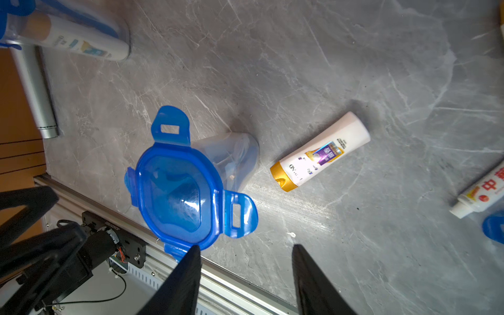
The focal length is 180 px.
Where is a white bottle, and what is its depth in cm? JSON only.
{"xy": [347, 135], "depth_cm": 19.6}
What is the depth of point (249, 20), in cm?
23.0
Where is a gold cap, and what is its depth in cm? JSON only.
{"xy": [279, 174], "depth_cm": 23.7}
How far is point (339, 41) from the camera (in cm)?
20.3
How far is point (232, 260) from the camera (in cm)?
32.4
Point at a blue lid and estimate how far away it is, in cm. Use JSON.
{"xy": [181, 198], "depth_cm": 13.5}
